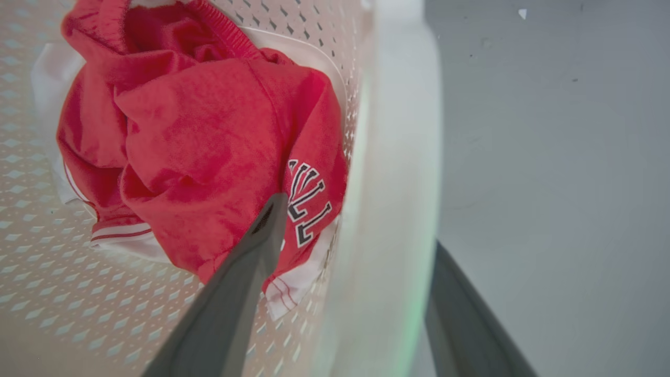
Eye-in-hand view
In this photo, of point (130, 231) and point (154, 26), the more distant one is point (130, 231).
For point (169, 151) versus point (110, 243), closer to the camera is point (169, 151).
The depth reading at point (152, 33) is 14.4 cm.
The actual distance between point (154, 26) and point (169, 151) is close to 7.6 cm.
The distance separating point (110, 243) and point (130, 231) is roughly 1.9 cm.
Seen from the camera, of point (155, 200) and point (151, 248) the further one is point (151, 248).
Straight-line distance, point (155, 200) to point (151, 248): 9.6 cm.
